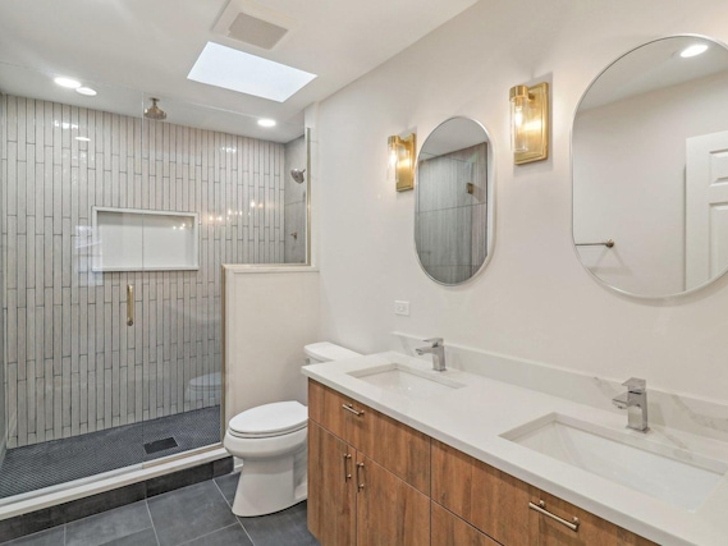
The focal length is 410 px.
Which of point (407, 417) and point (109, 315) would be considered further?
point (109, 315)

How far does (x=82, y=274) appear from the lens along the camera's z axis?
270 cm

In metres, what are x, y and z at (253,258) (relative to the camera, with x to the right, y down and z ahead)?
(-0.84, -0.11, 3.10)

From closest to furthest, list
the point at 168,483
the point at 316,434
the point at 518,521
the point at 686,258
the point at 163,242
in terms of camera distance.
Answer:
the point at 518,521, the point at 686,258, the point at 316,434, the point at 168,483, the point at 163,242

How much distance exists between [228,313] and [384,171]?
55.0 inches

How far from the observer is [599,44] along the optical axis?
1487 mm

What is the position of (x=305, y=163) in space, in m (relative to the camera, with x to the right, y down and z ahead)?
(-0.46, -0.85, 3.16)

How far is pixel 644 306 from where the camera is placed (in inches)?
54.6

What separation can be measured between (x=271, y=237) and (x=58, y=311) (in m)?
1.50

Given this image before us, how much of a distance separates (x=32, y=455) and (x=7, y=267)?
119cm

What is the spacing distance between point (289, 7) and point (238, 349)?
6.66ft

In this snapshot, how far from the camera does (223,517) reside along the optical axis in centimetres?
222

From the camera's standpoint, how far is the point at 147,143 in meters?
2.86

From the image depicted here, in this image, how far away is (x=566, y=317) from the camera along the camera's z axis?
1594 millimetres

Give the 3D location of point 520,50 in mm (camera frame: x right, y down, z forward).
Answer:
(656, -937, 1733)

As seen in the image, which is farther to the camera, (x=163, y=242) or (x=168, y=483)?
(x=163, y=242)

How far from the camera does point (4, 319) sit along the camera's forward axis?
2535 mm

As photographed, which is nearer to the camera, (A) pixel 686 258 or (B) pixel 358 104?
(A) pixel 686 258

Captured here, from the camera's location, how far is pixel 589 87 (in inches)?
59.6

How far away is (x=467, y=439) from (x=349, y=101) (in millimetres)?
2276

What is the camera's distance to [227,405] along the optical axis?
2761 mm

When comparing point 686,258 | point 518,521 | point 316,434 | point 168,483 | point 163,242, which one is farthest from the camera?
point 163,242

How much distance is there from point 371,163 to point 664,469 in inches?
80.0
